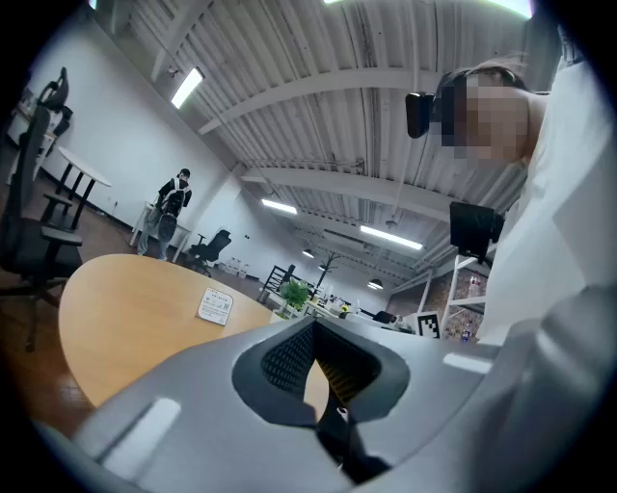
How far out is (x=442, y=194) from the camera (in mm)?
1746

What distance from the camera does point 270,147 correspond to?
2.704m

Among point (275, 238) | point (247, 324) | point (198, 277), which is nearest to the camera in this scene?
point (247, 324)

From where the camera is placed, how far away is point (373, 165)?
2.068 metres

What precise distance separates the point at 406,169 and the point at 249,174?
3.754 m

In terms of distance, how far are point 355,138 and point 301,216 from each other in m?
3.171

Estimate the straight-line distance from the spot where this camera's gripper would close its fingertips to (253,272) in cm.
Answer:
580.9

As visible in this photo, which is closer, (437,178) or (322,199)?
(437,178)

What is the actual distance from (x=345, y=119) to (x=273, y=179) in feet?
7.006

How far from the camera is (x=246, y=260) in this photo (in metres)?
5.007

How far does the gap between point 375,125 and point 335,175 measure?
1.182 m

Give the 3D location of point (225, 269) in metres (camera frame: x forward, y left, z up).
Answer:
(4.137, 2.720, -0.788)

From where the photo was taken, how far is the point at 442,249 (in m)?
2.576

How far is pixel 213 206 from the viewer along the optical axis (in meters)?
3.400

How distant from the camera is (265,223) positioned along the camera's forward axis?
5.280 metres

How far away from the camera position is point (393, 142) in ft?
5.037

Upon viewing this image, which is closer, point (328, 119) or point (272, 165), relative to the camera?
point (328, 119)

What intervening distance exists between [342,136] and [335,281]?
4.253m

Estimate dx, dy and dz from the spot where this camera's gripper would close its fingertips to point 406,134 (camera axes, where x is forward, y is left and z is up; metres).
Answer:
(1.237, -1.150, 1.406)

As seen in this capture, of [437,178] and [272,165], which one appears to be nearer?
[437,178]

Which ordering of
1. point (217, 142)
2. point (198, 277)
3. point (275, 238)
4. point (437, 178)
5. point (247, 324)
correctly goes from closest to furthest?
point (247, 324) → point (198, 277) → point (437, 178) → point (217, 142) → point (275, 238)

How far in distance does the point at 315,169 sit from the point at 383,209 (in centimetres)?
163.9

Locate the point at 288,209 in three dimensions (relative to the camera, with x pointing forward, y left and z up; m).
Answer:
(3.592, 0.586, 0.879)

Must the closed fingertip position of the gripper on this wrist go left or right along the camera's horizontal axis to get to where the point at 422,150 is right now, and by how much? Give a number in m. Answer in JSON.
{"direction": "right", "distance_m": 1.424}

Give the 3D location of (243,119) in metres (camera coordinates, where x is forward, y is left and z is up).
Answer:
(2.151, 1.325, 2.411)

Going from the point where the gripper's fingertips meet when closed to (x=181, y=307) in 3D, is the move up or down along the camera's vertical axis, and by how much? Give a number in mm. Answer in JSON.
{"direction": "down", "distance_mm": 198}

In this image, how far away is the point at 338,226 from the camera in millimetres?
4250
